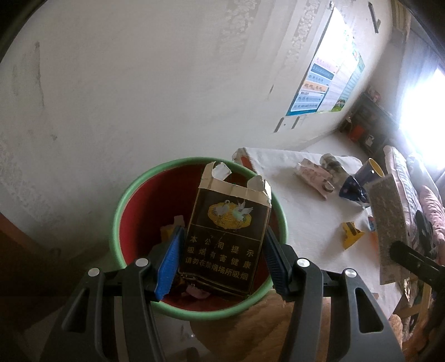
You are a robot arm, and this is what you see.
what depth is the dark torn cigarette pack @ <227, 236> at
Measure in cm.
10.1

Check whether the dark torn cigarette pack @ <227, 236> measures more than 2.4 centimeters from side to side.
Yes

